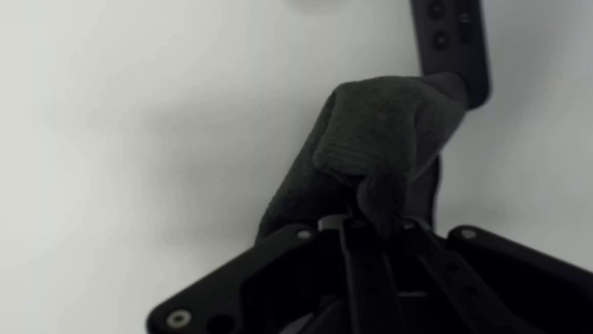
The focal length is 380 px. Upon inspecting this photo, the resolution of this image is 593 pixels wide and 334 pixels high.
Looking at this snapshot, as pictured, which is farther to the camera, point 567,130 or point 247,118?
point 567,130

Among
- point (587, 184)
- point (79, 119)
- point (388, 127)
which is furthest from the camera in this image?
point (587, 184)

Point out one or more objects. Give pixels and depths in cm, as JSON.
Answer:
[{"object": "dark remote", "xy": [456, 36], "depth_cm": 24.7}, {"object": "rag", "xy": [374, 124], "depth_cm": 13.4}]

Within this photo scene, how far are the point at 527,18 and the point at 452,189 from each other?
0.127m

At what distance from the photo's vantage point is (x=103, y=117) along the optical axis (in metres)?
0.221

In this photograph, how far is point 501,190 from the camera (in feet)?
0.916

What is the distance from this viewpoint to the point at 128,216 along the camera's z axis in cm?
23.2

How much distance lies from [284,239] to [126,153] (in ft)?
0.495

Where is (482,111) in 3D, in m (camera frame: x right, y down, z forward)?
(0.130, -0.039, 0.266)

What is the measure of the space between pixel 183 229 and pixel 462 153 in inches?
7.81

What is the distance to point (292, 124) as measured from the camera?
24.2 centimetres

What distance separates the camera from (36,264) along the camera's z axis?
226 millimetres

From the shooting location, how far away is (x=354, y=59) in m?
0.244

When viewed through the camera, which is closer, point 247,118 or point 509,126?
point 247,118

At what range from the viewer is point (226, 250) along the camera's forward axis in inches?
9.71

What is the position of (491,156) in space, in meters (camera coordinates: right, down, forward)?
(0.140, -0.007, 0.274)

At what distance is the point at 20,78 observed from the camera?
0.683 ft

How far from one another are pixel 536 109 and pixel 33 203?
0.338 m
